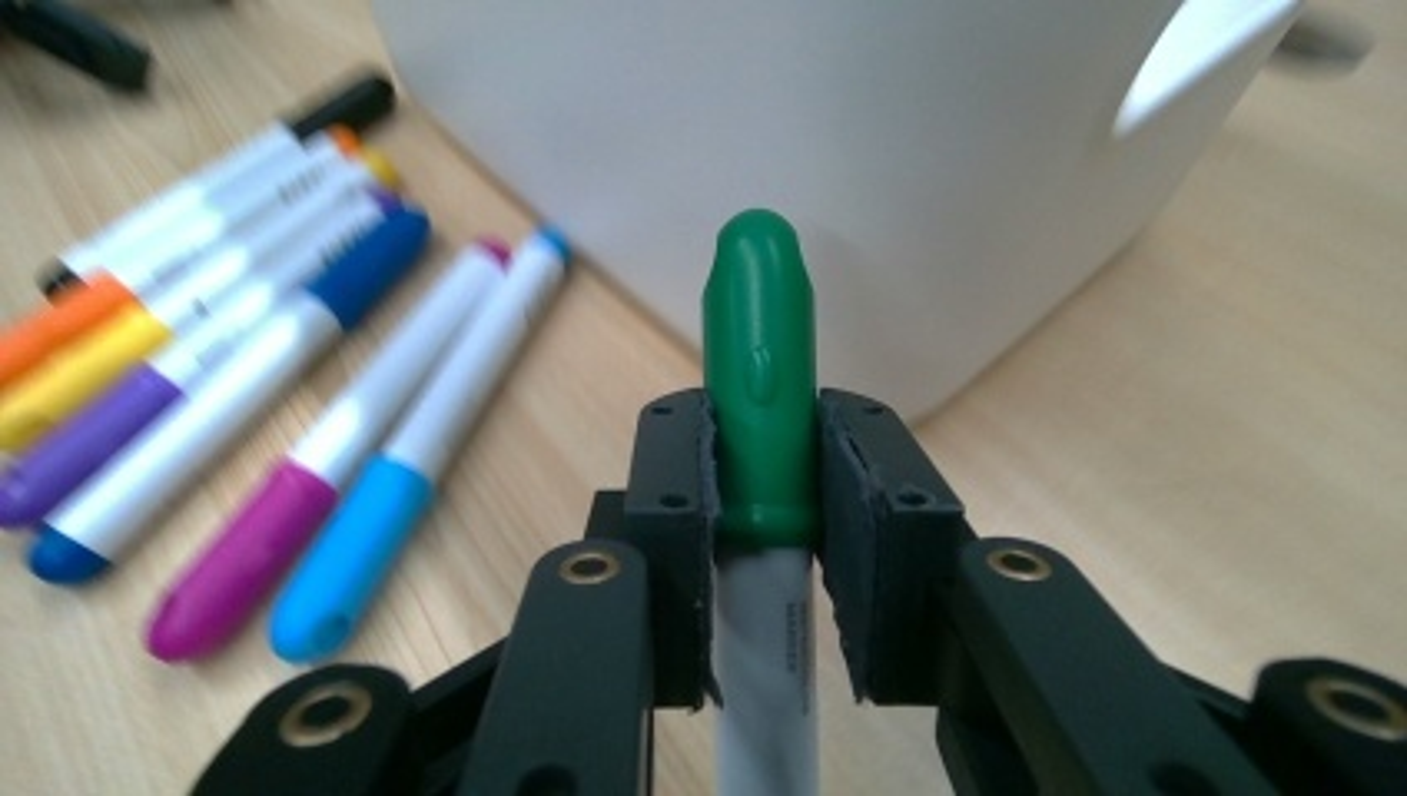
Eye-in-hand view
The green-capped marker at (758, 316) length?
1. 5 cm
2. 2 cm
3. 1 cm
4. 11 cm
1
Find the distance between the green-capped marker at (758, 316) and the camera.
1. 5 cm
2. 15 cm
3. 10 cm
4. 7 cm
3
